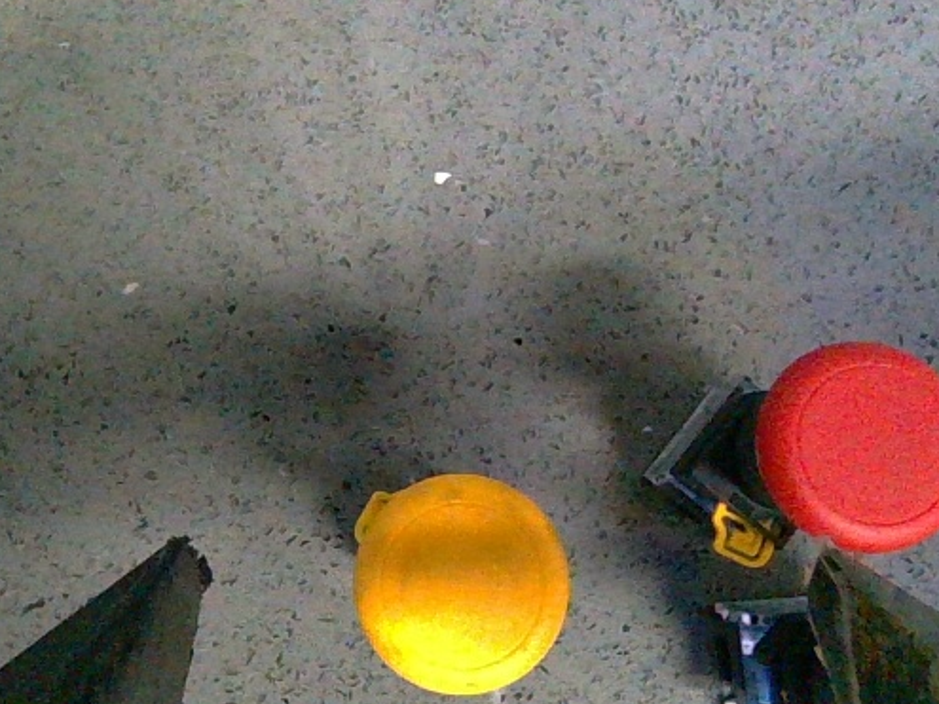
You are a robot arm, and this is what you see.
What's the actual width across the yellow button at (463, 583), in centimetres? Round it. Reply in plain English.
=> From the image, the width of the yellow button at (463, 583) is estimated at 4 cm.
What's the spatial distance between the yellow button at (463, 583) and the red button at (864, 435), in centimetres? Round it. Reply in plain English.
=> Between the yellow button at (463, 583) and the red button at (864, 435), the distance is 8 cm.
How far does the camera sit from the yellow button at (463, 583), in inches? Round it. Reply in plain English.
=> In this image, the depth of the yellow button at (463, 583) is roughly 5 in.
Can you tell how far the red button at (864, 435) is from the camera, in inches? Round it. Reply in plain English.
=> The range from the camera to the red button at (864, 435) is 5 in.
